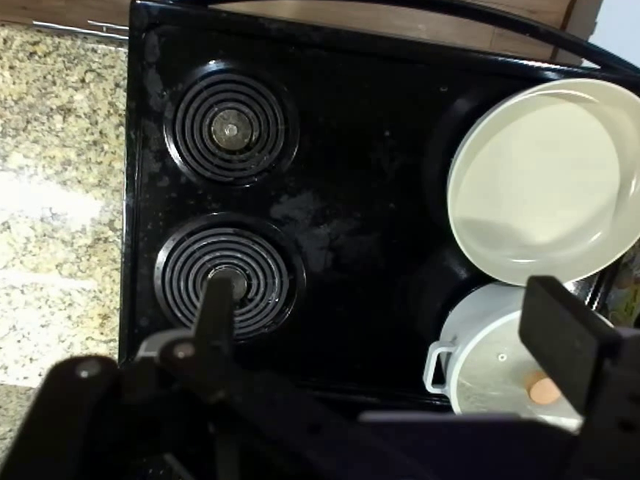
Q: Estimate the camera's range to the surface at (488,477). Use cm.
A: approximately 8.5cm
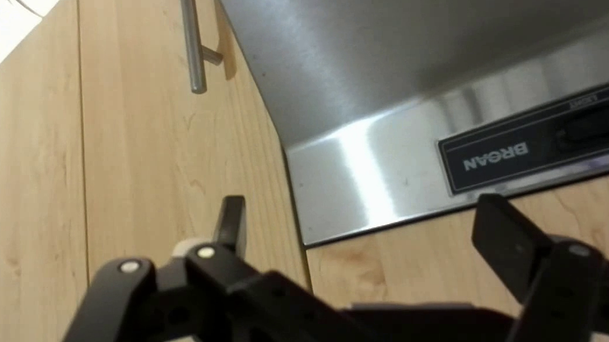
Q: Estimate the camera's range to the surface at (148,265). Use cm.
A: approximately 10.6cm
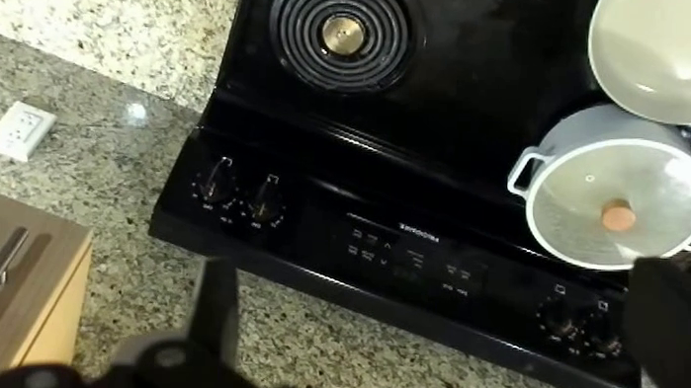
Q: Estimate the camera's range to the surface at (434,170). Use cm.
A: approximately 121.0cm
